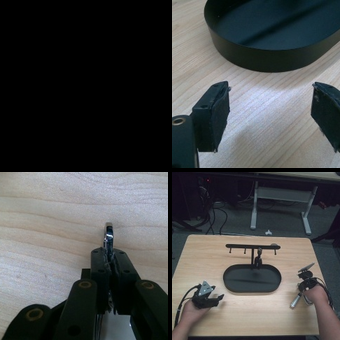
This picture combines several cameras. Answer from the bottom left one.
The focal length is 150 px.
**Question:** Checking: how far is the slim metal utensil @ (x=108, y=235) from the point at (x=22, y=283)?
**Answer:** 7.1 cm.

**Question:** What's the depth of the slim metal utensil @ (x=108, y=235) in this frame?
**Answer:** 9.3 cm.

**Question:** Who's closer to the camera, the point at (x=65, y=323) or the point at (x=12, y=292)?
**Answer:** The point at (x=65, y=323).

**Question:** Distance of the point at (x=166, y=231) from the lens?
**Answer:** 10.4 cm.

